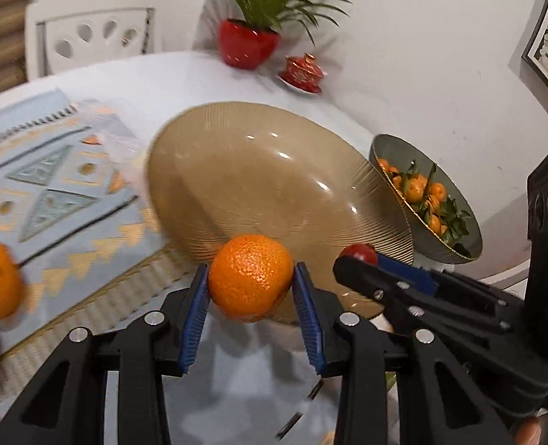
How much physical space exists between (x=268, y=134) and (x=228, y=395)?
293mm

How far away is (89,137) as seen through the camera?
0.757 ft

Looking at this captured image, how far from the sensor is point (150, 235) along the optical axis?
204 mm

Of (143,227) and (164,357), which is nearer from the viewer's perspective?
(164,357)

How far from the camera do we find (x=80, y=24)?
324 millimetres

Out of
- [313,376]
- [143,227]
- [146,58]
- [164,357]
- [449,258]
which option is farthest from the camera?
[146,58]

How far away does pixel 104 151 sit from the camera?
0.230 metres

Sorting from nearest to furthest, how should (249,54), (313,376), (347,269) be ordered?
(347,269), (313,376), (249,54)

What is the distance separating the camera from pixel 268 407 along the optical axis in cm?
15.5

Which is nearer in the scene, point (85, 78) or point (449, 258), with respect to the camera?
point (449, 258)

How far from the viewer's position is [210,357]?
16.5 cm

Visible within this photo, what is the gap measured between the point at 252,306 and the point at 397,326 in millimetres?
67

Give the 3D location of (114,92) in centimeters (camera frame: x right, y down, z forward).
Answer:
(-25.6, -21.0, 32.5)

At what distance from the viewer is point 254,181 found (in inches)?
12.09

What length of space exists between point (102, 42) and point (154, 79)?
0.237m

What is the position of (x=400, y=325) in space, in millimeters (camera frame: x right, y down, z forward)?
(57, 46, 100)

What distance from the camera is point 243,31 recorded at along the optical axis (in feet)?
1.527

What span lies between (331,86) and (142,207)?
58.8cm

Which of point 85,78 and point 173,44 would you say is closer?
point 85,78

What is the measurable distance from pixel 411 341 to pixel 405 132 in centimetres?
62.0

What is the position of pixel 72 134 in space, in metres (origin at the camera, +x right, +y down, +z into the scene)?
(-0.234, -0.101, 0.222)

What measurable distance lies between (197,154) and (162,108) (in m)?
0.152

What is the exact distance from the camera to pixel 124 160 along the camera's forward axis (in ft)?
0.776
